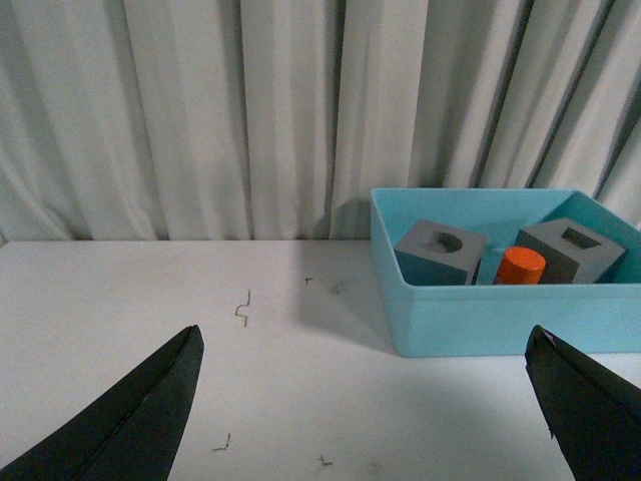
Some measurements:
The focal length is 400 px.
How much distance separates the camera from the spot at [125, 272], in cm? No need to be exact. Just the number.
56
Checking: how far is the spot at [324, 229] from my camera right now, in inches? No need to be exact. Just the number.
25
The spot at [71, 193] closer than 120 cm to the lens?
Yes
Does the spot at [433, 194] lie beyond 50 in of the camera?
No
